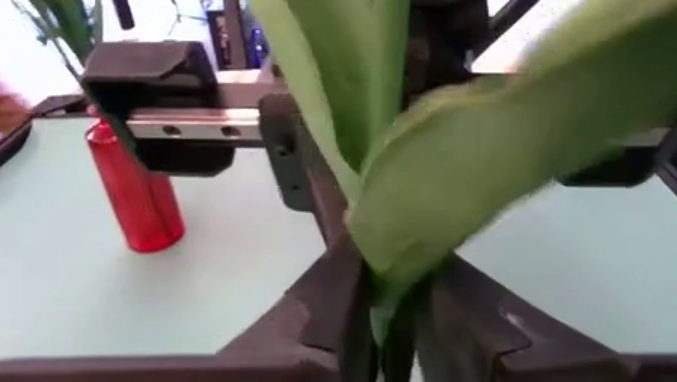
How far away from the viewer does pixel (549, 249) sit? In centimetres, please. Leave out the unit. 39.7
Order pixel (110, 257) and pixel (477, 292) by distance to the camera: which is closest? pixel (477, 292)
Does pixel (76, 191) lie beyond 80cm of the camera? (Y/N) N.
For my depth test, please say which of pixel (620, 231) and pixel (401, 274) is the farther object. pixel (620, 231)
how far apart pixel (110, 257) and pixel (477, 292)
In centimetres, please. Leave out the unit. 41.7
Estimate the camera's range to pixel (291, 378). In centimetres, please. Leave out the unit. 3.5
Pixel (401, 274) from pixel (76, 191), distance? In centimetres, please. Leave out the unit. 51.1
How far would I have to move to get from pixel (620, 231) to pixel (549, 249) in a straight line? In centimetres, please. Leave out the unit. 6.7
